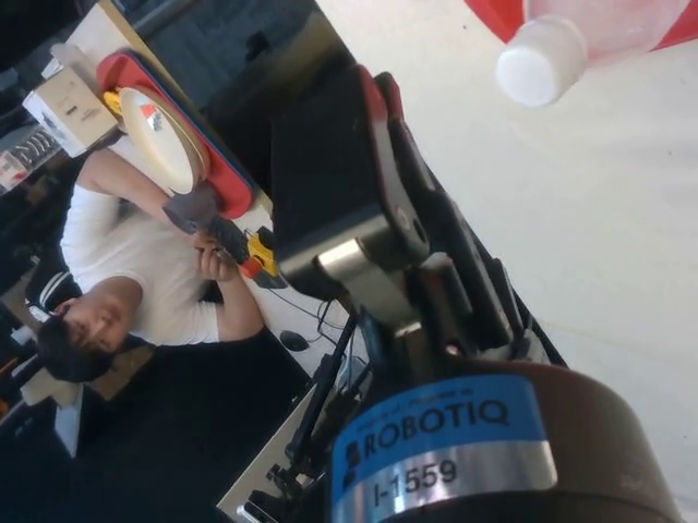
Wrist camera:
**If you stretched a string from the person at x=132, y=274 straight to the cap at x=542, y=60, how long would it be? Tell me briefly.**
Between the person at x=132, y=274 and the cap at x=542, y=60, the distance is 1.71 meters.

**Find the depth of the person at x=132, y=274. Tell me briefly.**
The distance from the camera to the person at x=132, y=274 is 1.84 meters.

**distance from camera to the surface at x=620, y=98? Tell me briefly.**
In camera coordinates, the surface at x=620, y=98 has a depth of 0.54 meters.

